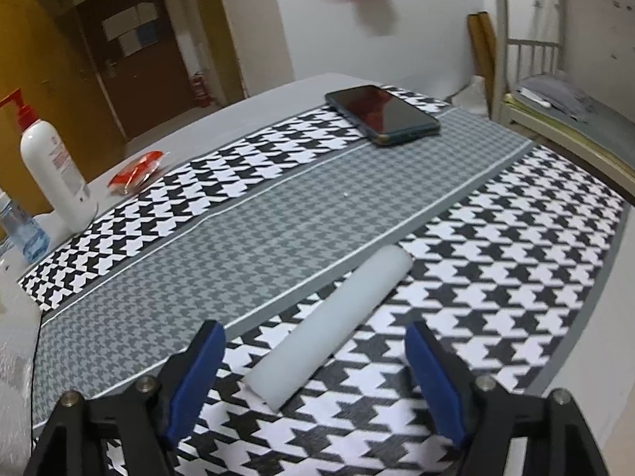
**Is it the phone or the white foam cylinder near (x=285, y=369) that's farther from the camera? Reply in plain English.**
Of the phone and the white foam cylinder near (x=285, y=369), the more remote from the camera is the phone.

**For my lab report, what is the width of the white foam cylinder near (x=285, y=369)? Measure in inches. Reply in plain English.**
The estimated width of the white foam cylinder near (x=285, y=369) is 0.9 inches.

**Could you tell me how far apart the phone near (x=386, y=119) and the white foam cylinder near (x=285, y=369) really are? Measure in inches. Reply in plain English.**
Straight-line distance, the phone near (x=386, y=119) to the white foam cylinder near (x=285, y=369): 10.1 inches.

